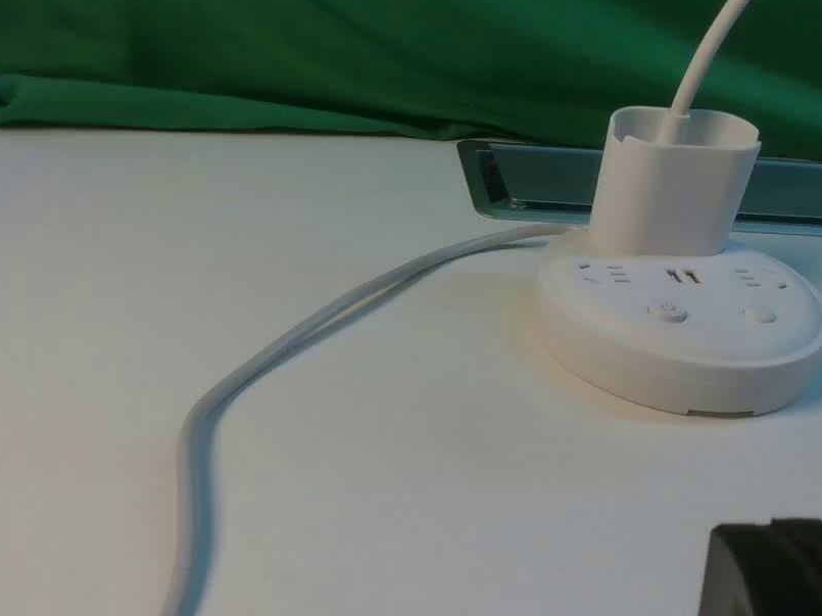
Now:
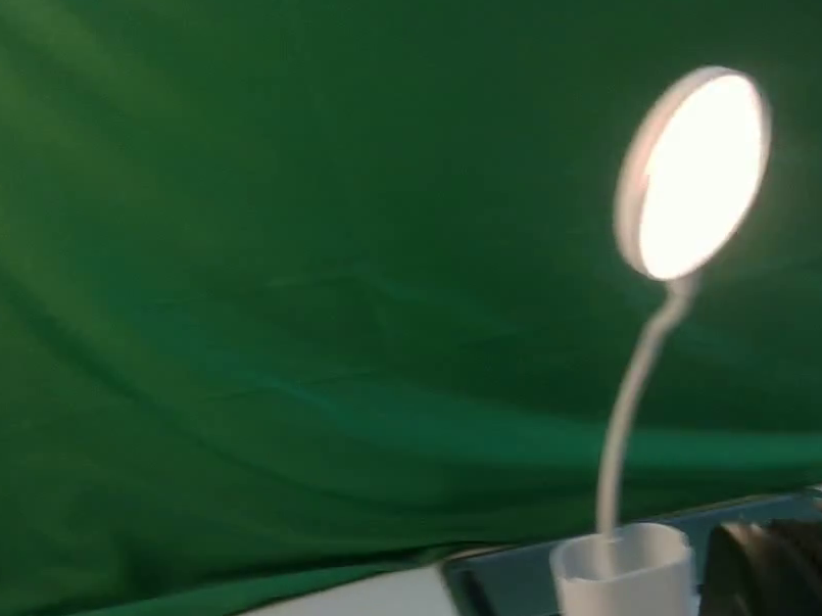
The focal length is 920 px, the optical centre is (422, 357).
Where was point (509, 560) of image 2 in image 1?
[531, 153]
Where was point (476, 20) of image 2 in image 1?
out of view
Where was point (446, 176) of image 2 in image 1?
out of view
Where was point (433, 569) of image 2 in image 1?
[452, 144]
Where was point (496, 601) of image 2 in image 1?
[510, 183]
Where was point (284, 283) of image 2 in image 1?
out of view
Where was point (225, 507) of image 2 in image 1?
[249, 6]
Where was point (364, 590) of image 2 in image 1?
[375, 147]
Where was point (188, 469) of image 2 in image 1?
out of view
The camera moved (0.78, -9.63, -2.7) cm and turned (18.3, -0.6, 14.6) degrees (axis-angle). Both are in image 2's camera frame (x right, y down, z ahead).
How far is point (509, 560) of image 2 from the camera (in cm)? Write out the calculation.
Match in image 1: (531, 153)
Lens distortion: small
Without the rotation = (531, 153) rotated by (-18.3, 0.6, -14.6) degrees = (521, 426)
Disparity in y = 426 − 560 = -134 px
Pixels from centre = 426 − 357 = 69 px
Depth = (focal length × move down − pixels from centre × move ahead) ÷ disparity = (920 × (-9.63) − 69 × (-2.7)) ÷ (-134) = (-8859.6 − (-186.3)) ÷ (-134) = -8673.3 ÷ (-134) = 64.7 cm
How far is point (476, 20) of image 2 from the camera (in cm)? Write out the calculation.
Match in image 1: out of view, so can't triangulate
Depth ≈ 53.5 cm
